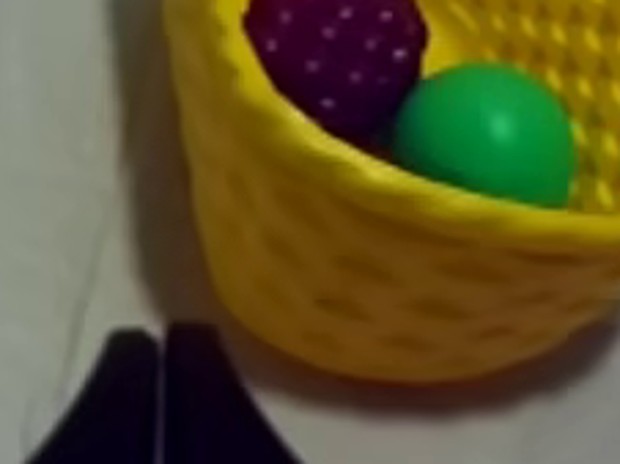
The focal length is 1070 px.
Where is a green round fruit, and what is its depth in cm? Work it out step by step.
Pixel: (489, 124)
Edges: (402, 106), (578, 150)
Size in pixels = sqrt((578 - 402)^2 + (150 - 106)^2) = 181 px
Physical size ≈ 6.3 cm
Distance from the camera = focal length * physical size / size in pixels = 1070 * 6.3 / 181 = 37.2 cm
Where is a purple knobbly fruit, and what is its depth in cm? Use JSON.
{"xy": [336, 37], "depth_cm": 36.6}
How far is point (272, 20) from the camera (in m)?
0.359
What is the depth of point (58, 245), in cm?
32.7
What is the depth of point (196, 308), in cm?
32.6
